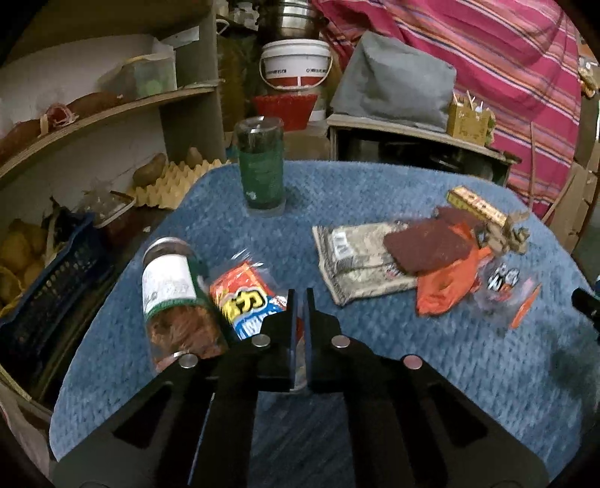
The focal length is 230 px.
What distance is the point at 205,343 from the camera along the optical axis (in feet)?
0.414

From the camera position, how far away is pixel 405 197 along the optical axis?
0.345 m

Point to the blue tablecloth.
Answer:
(389, 332)

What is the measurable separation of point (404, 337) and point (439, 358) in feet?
0.122

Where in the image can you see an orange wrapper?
(446,285)

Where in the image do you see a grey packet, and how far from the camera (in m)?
(356, 259), 0.227 m

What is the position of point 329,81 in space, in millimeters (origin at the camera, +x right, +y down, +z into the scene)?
(126, -693, 843)

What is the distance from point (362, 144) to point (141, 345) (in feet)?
2.937

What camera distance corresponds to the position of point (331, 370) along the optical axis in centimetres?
6.8

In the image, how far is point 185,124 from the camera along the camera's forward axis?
2.180 feet

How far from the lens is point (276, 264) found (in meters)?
0.239

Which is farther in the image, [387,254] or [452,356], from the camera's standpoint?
[387,254]

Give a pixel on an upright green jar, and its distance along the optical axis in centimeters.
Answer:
(261,165), 25.8 centimeters

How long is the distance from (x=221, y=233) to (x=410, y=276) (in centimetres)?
22.4

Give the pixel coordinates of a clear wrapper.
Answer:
(503, 285)

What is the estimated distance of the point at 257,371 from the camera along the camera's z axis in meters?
0.066

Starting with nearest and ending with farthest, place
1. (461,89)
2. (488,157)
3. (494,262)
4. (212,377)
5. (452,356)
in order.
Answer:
(212,377) → (452,356) → (494,262) → (488,157) → (461,89)

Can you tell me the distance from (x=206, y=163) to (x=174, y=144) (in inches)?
6.99

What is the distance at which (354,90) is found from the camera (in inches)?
30.91

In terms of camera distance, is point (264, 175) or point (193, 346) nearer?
point (193, 346)

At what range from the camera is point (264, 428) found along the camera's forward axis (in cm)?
11.1

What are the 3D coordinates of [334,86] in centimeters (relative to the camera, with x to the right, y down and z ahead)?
(14.9, -67.1, 85.0)

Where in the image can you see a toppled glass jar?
[169,285]
